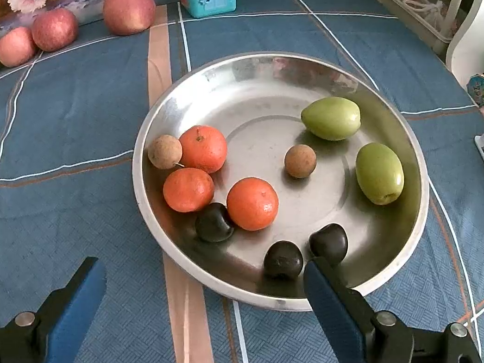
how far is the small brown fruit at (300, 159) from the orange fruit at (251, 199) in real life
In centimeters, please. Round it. 6 cm
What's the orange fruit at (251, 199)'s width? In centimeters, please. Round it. 3 cm
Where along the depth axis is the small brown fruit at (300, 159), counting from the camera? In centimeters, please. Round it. 20 cm
